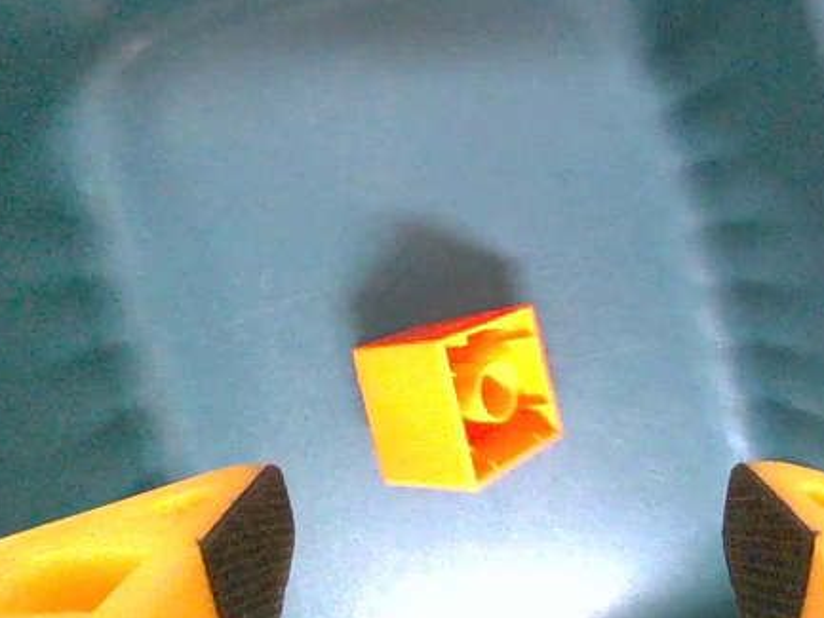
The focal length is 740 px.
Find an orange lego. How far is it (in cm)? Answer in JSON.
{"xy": [459, 396], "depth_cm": 15.9}
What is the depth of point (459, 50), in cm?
17.8
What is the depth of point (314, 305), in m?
0.18
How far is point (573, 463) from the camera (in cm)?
18.5
